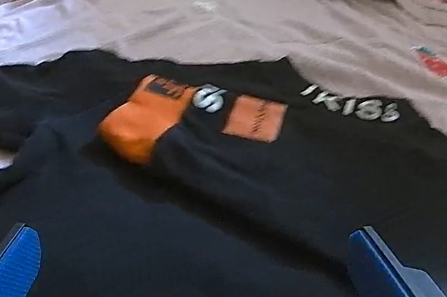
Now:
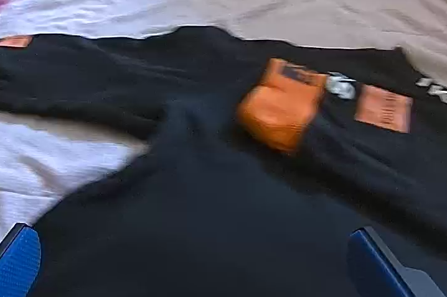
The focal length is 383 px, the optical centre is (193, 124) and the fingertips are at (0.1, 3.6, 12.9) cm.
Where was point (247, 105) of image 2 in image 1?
[107, 122]
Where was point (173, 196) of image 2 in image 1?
[26, 206]
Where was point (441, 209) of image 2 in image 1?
[296, 217]
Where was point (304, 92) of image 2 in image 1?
[165, 107]
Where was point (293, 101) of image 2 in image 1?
[152, 115]
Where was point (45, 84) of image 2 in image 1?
out of view
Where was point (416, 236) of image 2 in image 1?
[265, 244]
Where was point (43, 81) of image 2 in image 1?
out of view
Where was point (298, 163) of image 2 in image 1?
[152, 175]
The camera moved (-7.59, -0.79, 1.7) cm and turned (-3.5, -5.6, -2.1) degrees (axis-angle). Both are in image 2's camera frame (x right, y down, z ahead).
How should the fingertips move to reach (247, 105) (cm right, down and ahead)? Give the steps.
In image 1: (107, 122)
Lens distortion: small
With the camera's turn undone = (107, 122) rotated by (3.5, 5.6, 2.1) degrees = (146, 96)
Parallax in x = 146 - 247 = -101 px
Pixels from centre = 146 - 193 = -47 px
Depth = (focal length × move right - pixels from centre × move ahead) / parallax = (383 × (-7.59) - (-47) × 1.7) / (-101) = (-2906.97 - (-79.9)) / (-101) = -2827.07 / (-101) = 28.0 cm
Right of the camera = (x - centre x) × depth / focal length = (247 - 193) × 28.0 / 383 = 3.9 cm
Down from the camera = (y - centre y) × depth / focal length = (105 - 124) × 28.0 / 383 = -1.4 cm
Offset = (right, down, depth) - fingertips = (3.9, -1.4, 28.0) - (0.1, 3.6, 12.9) = (3.8, -5.0, 15.1) cm
Between the fingers? no
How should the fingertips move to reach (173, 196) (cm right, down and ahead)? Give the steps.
In image 1: (26, 206)
Lens distortion: too large to triangulate
Estimated depth ≈ 23.0 cm
Right of the camera = (x - centre x) × depth / focal length = (173 - 193) × 23.0 / 383 = -1.2 cm
Down from the camera = (y - centre y) × depth / focal length = (196 - 124) × 23.0 / 383 = 4.3 cm
Offset = (right, down, depth) - fingertips = (-1.2, 4.3, 23.0) - (0.1, 3.6, 12.9) = (-1.3, 0.7, 10.1) cm
Between the fingers? no
